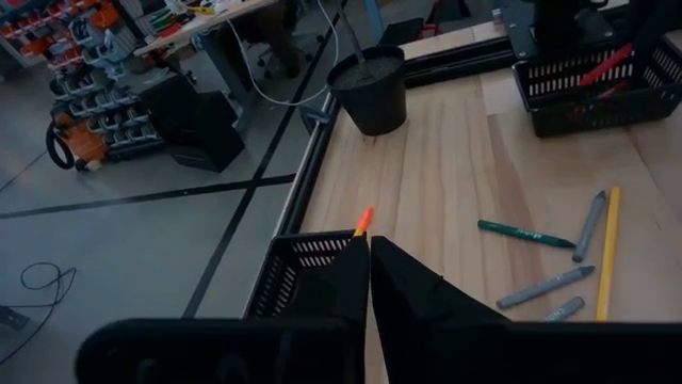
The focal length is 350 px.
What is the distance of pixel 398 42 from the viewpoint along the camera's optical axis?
190.5 centimetres

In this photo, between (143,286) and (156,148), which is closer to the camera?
(143,286)

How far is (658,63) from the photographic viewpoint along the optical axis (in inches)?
15.37

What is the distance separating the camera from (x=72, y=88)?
2.65 meters

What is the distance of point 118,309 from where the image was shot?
175.3cm

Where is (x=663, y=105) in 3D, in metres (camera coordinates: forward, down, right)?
(0.362, -0.096, 0.339)

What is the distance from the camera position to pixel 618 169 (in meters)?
0.36

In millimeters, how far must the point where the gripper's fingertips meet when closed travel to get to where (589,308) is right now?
265

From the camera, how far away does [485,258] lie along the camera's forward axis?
34.0cm

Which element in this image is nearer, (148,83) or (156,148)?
(148,83)

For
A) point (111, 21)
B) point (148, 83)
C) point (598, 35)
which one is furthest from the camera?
point (111, 21)

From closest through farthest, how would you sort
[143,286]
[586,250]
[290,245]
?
[586,250] < [290,245] < [143,286]

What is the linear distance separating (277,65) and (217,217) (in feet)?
6.33

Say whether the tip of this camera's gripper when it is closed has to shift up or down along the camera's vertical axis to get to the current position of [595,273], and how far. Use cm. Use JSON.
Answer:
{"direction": "down", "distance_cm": 4.8}

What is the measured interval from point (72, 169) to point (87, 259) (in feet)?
5.81

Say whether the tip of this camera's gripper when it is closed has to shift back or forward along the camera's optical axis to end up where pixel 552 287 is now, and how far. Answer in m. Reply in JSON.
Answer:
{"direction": "forward", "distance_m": 0.186}

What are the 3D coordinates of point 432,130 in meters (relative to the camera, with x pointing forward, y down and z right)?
(0.509, -0.096, 0.131)

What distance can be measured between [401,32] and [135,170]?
2.38 meters

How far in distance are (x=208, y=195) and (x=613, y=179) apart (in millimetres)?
2195

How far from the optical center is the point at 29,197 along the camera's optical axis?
3.29m

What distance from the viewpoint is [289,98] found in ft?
9.30

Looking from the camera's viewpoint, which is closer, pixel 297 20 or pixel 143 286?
pixel 143 286

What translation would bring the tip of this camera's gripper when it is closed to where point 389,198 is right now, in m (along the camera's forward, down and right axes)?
(0.333, -0.015, 0.049)

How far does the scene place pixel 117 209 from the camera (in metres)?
2.52

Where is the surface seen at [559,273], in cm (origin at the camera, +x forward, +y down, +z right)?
(30.5, 7.0, 19.3)

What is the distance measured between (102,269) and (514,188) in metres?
2.38

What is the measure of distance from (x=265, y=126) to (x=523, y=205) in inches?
96.31
